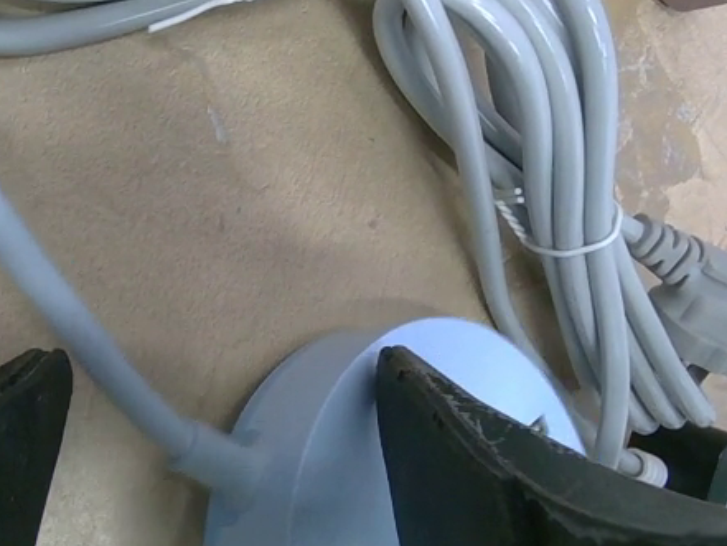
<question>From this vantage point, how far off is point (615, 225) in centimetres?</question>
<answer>Its depth is about 19.4 cm.</answer>
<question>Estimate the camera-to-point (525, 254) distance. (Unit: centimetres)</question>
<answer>Point (525, 254) sits about 23.2 cm away.</answer>
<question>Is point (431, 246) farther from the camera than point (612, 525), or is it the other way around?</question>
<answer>Point (431, 246), by depth.</answer>
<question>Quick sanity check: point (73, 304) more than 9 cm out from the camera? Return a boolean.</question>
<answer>true</answer>
